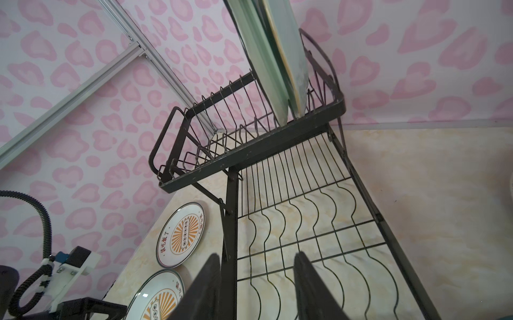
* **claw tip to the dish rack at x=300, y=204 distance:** 33.7 cm
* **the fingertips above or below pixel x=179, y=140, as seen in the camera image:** below
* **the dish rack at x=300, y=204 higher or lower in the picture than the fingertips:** higher
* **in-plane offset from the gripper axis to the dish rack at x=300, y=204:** right by 10.2 cm; down by 18.1 cm
